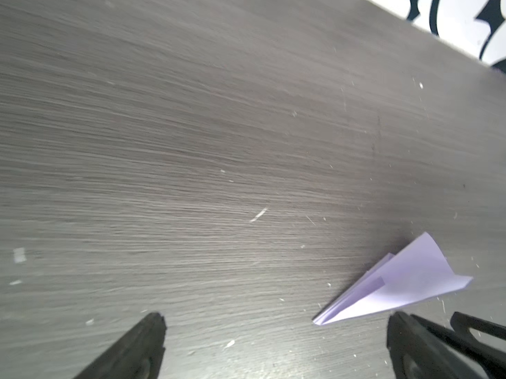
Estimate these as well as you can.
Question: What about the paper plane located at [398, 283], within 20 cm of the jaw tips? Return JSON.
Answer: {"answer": false}

